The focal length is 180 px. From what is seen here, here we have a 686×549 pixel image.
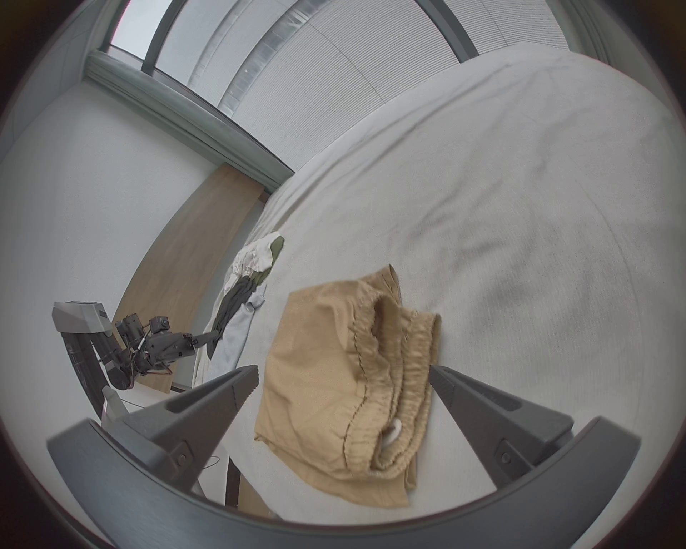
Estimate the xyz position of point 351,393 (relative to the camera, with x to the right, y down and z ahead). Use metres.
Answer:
(0.009, 0.114, 0.161)

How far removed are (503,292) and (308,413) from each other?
206 millimetres

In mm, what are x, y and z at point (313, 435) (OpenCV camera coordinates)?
(-24, 134, 125)

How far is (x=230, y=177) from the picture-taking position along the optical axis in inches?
45.13

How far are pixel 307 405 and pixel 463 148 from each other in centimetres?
41.1

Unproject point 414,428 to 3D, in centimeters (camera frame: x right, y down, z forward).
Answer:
(5.9, 12.5, 11.9)

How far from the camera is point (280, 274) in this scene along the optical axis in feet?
1.550

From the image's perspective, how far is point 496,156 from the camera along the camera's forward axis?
179 millimetres

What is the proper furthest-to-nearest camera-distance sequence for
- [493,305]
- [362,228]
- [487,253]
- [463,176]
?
[362,228] > [463,176] > [487,253] > [493,305]

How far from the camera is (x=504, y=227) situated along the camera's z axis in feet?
0.475

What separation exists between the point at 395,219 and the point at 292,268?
0.269 meters

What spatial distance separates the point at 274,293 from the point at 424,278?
0.367 metres

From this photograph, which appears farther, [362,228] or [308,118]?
[308,118]

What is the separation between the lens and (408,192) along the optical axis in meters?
0.273

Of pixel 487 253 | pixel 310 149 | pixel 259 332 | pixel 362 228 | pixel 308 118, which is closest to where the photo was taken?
pixel 487 253

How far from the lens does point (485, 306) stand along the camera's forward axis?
0.133 meters

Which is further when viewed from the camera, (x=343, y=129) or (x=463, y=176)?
(x=343, y=129)

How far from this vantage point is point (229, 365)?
42.7cm

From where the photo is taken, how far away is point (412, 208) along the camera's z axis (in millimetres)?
251

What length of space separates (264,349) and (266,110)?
1.409m

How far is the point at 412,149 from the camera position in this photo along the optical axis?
0.327 metres

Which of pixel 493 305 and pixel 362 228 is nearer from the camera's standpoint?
pixel 493 305

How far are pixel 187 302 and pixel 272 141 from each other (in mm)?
1191
